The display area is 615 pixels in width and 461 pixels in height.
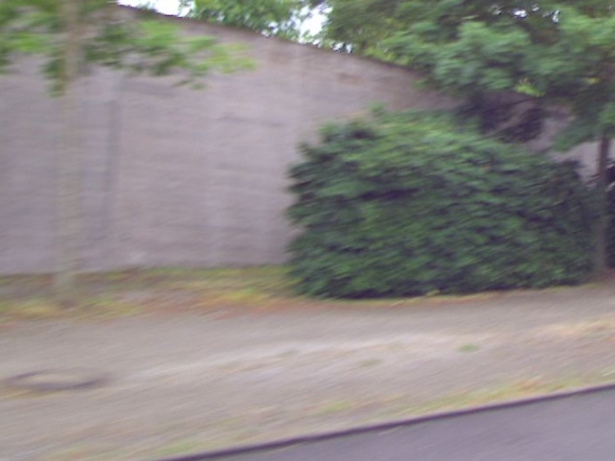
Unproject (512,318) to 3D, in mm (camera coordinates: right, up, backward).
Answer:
(2133, -884, -9555)

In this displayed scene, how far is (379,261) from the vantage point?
1063cm

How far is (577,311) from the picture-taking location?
33.3 ft

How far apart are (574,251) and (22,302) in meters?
6.95

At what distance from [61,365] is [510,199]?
6.25m

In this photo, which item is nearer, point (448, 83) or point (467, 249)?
point (467, 249)

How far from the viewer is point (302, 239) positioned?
443 inches

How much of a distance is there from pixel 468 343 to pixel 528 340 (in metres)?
0.66

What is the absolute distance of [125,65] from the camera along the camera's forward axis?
42.3 feet

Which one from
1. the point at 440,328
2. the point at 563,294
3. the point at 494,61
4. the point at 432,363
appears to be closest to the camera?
the point at 432,363

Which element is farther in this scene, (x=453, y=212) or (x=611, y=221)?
(x=611, y=221)

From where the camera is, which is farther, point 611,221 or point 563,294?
point 611,221

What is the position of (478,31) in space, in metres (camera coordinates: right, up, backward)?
(2.17, 2.42, -11.66)

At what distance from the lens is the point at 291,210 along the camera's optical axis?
1133 cm

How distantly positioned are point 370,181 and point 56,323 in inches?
143

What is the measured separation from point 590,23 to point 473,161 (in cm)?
212

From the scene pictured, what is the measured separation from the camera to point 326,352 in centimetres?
764

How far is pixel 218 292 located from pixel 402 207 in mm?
2271

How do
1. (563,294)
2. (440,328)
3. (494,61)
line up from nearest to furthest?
(440,328) < (563,294) < (494,61)

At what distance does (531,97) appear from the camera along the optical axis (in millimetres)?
13902

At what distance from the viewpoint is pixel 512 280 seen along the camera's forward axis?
11955 mm

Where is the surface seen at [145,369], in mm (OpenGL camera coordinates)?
(-1102, -940, -6819)

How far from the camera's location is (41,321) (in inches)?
345
